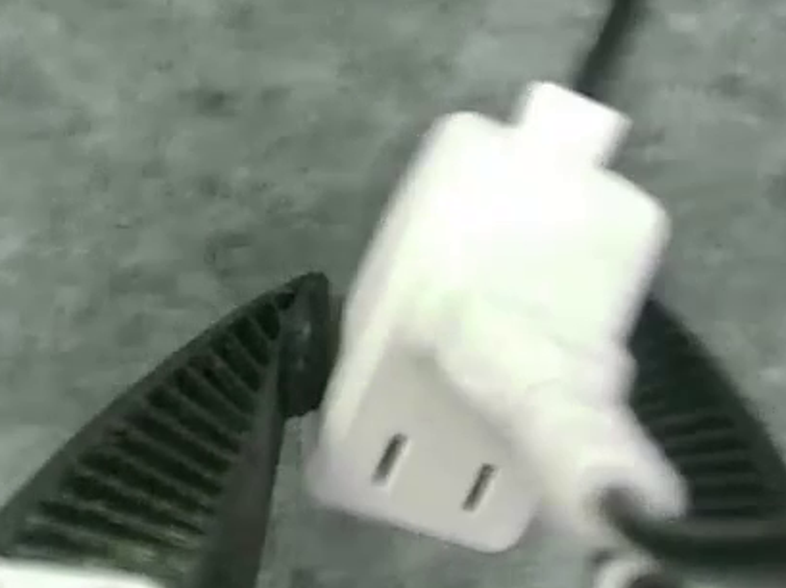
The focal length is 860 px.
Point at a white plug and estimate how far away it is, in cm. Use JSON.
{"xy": [544, 281], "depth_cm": 9.2}
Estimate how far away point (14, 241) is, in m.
0.125
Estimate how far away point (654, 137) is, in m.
0.114
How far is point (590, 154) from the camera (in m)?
0.098
